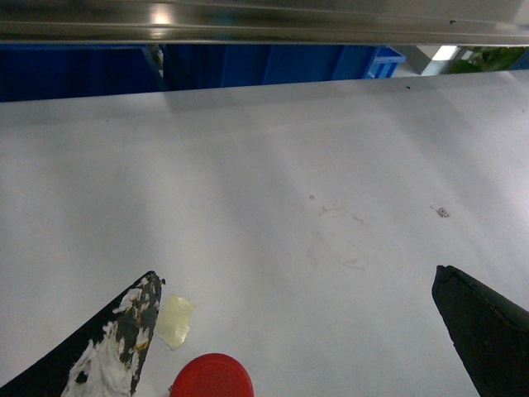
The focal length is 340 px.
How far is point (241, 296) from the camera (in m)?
0.248
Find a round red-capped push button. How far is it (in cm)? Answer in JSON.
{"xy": [213, 375], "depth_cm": 14.8}
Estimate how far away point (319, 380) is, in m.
0.231
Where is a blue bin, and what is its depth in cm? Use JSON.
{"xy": [193, 66], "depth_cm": 67.0}
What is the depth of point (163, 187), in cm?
28.7
